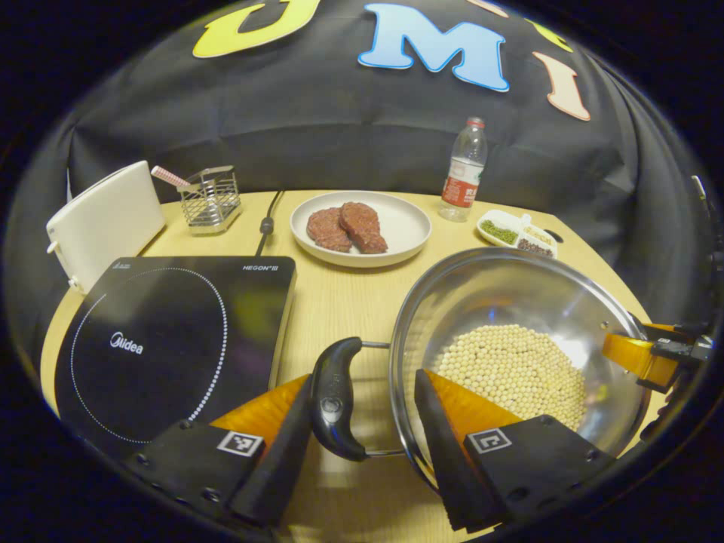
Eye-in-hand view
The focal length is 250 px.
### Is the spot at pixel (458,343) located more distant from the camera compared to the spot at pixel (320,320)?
No.

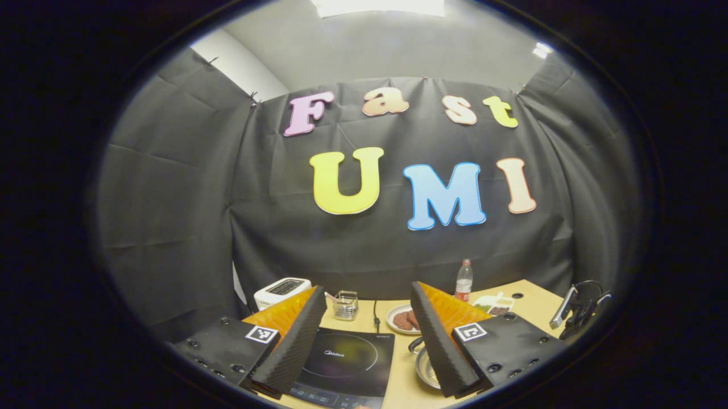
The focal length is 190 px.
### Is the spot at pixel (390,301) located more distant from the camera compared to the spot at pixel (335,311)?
Yes.

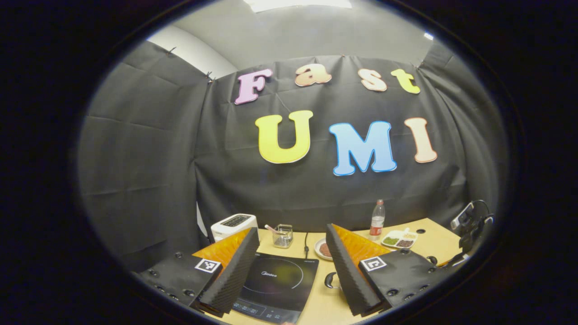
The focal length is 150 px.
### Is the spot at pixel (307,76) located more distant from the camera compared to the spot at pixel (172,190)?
Yes.

